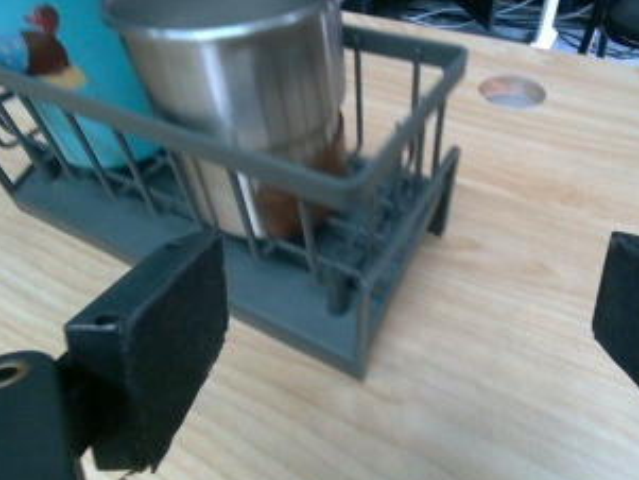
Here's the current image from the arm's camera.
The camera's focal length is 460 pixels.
Quick one: depth of the steel cup @ (234, 98) (metres)? Just the number.

0.142

If I'm looking through this camera, how far away is the surface at (77, 139) (metres)? Just the number.

0.211

Could you check which is nearer to the camera, the surface at (616, 455) or the surface at (206, 355)?

surface at (206, 355)

Let me know whether the surface at (453, 292) is farther from the camera than 0.13 m. Reply YES or NO.

YES

Farther one, the surface at (272, 336) or the surface at (119, 234)?

surface at (119, 234)

